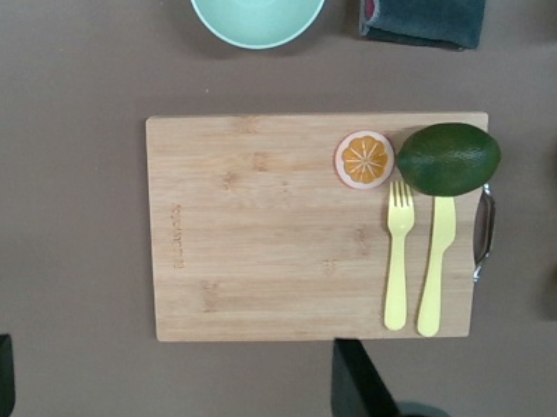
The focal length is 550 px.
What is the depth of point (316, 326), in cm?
56.7
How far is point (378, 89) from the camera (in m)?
0.53
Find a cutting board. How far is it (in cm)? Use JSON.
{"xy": [267, 228], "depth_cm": 54.5}
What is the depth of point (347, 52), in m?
0.52
